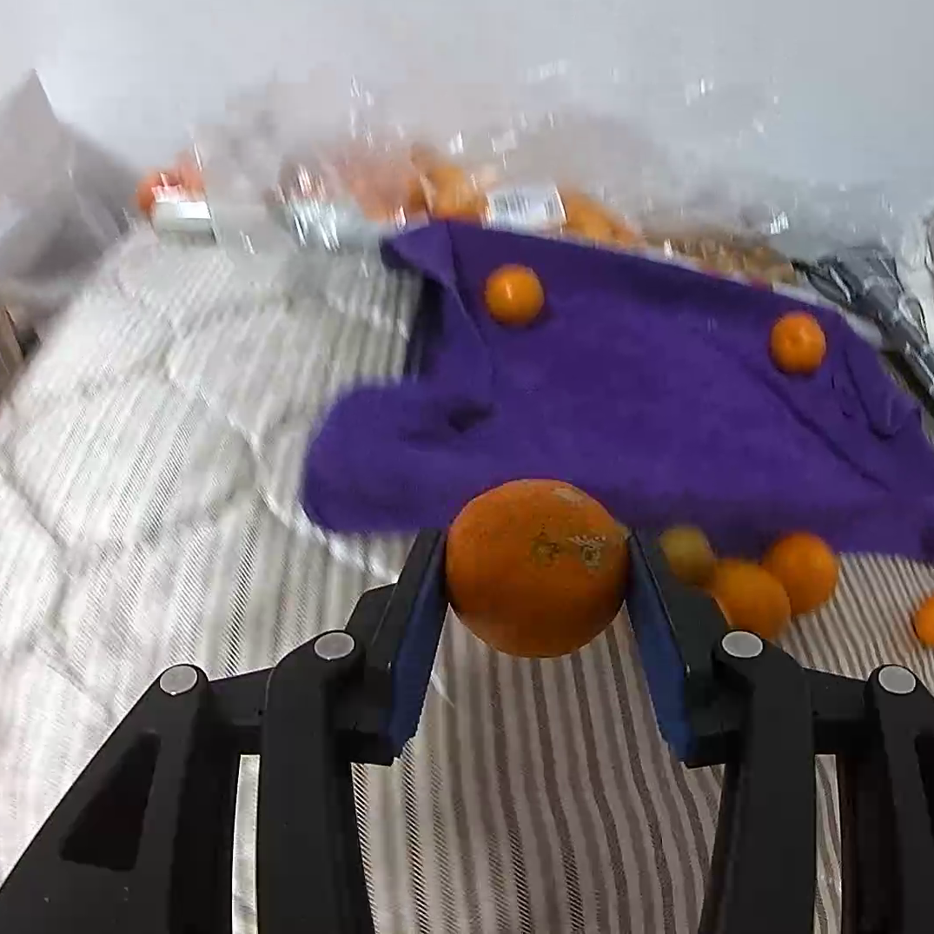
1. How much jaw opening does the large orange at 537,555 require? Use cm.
3.7 cm
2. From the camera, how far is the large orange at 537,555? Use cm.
10.1 cm
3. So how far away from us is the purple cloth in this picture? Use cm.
29.9 cm
